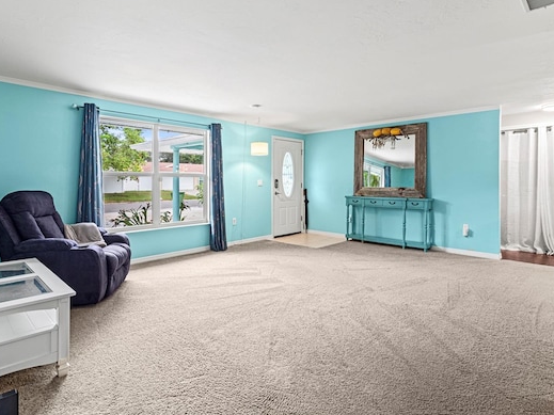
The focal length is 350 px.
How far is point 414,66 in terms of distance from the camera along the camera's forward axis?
3.43 m

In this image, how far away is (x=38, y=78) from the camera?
3.62 meters

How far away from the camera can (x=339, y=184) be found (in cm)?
715

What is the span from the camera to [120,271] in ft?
11.9

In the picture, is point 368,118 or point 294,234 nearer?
point 368,118

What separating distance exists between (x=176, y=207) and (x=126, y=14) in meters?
3.45

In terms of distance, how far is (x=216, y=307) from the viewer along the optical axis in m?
3.18

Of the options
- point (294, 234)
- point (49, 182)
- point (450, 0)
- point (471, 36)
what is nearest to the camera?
point (450, 0)

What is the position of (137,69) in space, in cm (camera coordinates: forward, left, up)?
(339, 140, 138)

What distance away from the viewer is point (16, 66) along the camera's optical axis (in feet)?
10.7

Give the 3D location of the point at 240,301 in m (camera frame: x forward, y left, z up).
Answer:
(3.37, 0.36, -0.91)

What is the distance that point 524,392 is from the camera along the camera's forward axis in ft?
6.67

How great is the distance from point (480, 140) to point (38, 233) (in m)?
5.90

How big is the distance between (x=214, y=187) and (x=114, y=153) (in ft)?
5.28

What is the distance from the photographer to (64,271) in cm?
306

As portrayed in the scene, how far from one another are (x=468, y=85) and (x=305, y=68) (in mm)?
2049

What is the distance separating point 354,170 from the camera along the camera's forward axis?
6.85 metres

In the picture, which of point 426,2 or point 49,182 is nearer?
point 426,2

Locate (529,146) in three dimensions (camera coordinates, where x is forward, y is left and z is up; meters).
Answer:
(5.84, -4.06, 0.98)

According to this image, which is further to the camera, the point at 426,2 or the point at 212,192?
the point at 212,192

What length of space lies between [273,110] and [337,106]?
965mm

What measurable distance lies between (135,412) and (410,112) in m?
5.47

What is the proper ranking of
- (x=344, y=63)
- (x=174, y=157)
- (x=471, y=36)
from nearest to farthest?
1. (x=471, y=36)
2. (x=344, y=63)
3. (x=174, y=157)
